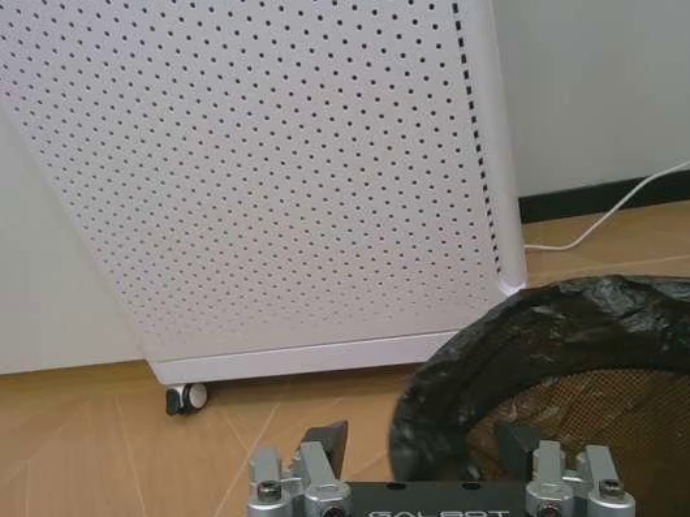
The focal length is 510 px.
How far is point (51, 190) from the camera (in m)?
0.675
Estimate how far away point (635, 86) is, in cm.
91.6
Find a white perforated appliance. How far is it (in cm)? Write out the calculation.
Pixel: (280, 172)
Opposite edges: (57, 192), (513, 192)
Apparent size = 513 - 57 = 456 px
Real size ≈ 54.2 cm
Distance = focal length × real size / apparent size = 510 × 54.2 / 456 = 60.6 cm
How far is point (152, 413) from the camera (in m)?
0.838
